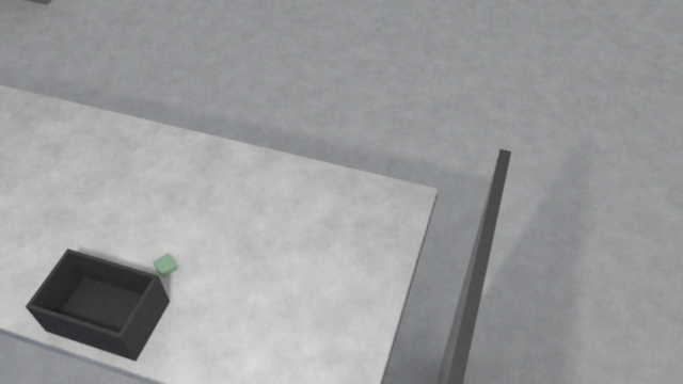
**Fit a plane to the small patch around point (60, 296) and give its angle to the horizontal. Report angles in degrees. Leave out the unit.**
90

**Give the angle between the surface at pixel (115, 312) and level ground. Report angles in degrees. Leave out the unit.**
0

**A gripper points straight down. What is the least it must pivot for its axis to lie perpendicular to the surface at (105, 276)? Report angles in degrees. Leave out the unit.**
90

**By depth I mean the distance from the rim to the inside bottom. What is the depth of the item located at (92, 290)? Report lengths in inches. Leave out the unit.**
3

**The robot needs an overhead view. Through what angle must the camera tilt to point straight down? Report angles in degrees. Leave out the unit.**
39

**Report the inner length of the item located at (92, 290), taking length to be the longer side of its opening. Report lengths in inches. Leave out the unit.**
6

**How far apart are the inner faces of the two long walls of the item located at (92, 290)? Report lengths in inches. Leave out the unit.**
4

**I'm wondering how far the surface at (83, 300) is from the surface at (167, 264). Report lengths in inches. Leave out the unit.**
6

